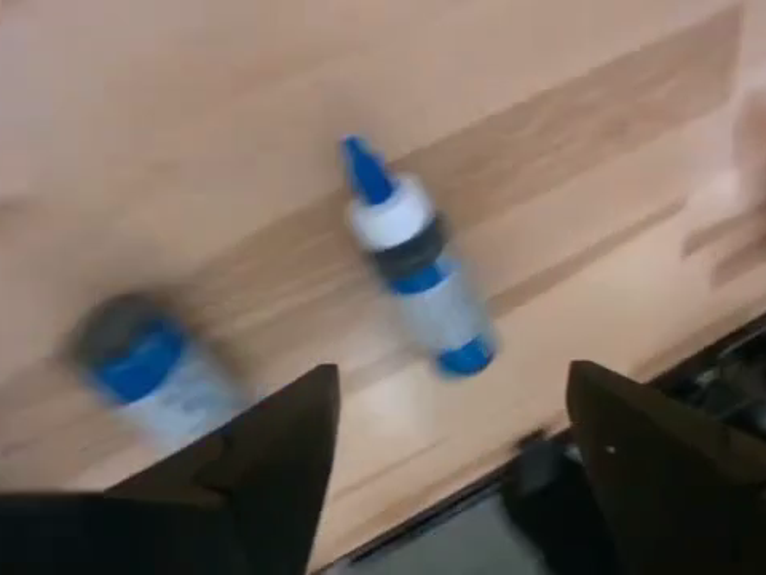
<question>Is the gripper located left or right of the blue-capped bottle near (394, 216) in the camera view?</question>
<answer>Right.</answer>
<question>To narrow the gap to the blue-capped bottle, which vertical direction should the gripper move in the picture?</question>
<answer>Up.</answer>
